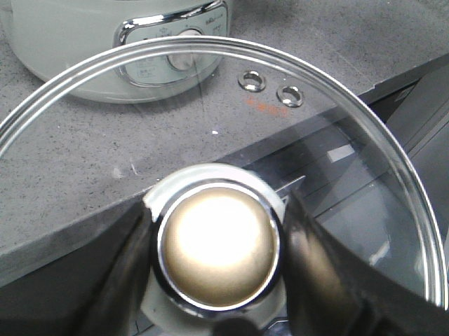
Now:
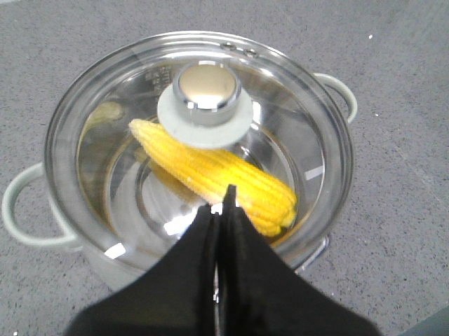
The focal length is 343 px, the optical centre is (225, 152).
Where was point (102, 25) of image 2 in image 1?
out of view
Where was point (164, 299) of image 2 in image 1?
on the gripper
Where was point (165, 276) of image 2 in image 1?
on the gripper
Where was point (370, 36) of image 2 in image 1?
out of view
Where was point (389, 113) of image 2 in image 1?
out of view
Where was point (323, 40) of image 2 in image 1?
out of view
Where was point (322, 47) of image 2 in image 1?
out of view
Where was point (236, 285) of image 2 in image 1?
on the gripper
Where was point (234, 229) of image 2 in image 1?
on the gripper
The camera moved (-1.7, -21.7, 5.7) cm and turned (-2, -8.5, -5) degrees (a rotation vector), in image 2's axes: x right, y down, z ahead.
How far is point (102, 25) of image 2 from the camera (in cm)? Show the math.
In image 1: out of view, so can't triangulate
Depth ≈ 54.8 cm
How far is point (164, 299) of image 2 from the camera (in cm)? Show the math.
In image 1: it moves with the camera, so can't triangulate
Depth ≈ 6.3 cm
